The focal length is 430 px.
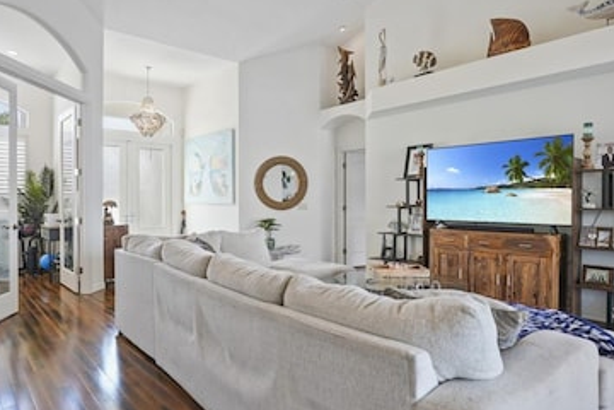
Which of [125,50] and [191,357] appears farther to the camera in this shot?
[125,50]

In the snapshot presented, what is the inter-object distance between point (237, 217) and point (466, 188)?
386 centimetres

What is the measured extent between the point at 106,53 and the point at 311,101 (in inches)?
134

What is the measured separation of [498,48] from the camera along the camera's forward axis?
458cm

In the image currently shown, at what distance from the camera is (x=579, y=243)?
412 centimetres

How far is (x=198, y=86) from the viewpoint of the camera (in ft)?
27.1

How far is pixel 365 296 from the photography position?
5.33 ft

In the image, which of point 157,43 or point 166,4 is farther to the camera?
point 157,43

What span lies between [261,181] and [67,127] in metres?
3.04

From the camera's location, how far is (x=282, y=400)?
1.69 meters

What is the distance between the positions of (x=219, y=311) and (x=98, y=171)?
3767mm

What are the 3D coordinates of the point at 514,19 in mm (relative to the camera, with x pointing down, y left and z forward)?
(-1944, -2147, 4656)

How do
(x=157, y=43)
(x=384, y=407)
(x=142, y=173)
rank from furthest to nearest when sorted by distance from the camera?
1. (x=142, y=173)
2. (x=157, y=43)
3. (x=384, y=407)

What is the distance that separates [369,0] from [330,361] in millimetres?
5632

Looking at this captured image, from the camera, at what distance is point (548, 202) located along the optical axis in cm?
424

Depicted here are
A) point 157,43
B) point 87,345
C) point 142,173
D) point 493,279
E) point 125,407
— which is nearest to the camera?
point 125,407

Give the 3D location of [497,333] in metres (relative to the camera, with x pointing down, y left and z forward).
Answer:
(0.45, -0.65, 1.53)

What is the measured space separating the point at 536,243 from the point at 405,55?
115 inches

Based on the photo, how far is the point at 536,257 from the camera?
13.7 ft

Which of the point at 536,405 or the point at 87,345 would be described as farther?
the point at 87,345

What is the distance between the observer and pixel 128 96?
7888 mm

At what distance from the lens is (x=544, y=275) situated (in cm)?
413

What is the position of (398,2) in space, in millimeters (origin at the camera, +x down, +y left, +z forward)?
(-2678, -1175, 5754)
